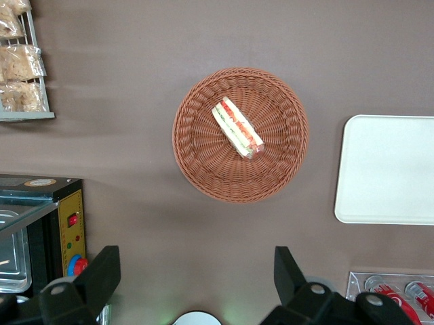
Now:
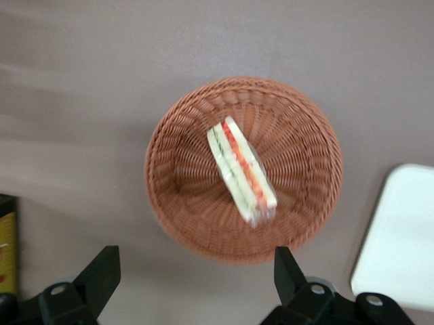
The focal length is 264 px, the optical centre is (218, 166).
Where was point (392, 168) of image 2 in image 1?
[347, 120]
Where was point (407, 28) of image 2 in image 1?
[335, 22]
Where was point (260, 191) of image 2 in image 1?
[251, 137]
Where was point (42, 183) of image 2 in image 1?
[99, 166]
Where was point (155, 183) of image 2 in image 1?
[180, 149]
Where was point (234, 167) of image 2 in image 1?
[232, 126]
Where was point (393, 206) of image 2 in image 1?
[354, 148]
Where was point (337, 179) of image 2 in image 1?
[305, 129]
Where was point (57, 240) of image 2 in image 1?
[112, 208]
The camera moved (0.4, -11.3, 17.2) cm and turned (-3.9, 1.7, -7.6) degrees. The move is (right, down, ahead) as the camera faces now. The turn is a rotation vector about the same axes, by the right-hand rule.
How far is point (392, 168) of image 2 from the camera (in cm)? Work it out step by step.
In image 1: (347, 120)
Lens distortion: small
Without the rotation = (347, 120) rotated by (3.9, -1.7, 7.6) degrees = (345, 119)
Parallax in y = 119 - 168 = -49 px
Pixels from centre = 119 - 166 = -47 px
Depth = (focal length * move down - pixels from centre * move ahead) / parallax = (264 * (-11.3) - (-47) * 17.2) / (-49) = (-2983.2 - (-808.4)) / (-49) = -2174.8 / (-49) = 44.4 cm
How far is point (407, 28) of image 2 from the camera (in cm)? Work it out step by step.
In image 1: (335, 22)
Lens distortion: small
Without the rotation = (335, 22) rotated by (3.9, -1.7, 7.6) degrees = (350, 17)
Parallax in x = 350 - 407 = -57 px
Pixels from centre = 350 - 218 = 132 px
Depth = (focal length * move right - pixels from centre * move ahead) / parallax = (264 * 0.4 - 132 * 17.2) / (-57) = (105.6 - 2270.4) / (-57) = -2164.8 / (-57) = 38.0 cm
